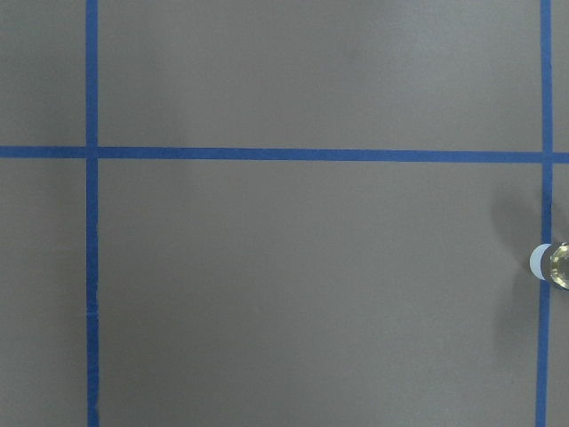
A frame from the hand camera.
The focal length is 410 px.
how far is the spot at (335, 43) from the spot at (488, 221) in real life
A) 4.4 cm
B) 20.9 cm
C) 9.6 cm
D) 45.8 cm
B) 20.9 cm
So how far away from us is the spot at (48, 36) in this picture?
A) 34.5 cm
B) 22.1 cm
A) 34.5 cm
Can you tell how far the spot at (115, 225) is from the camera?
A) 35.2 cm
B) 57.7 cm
A) 35.2 cm
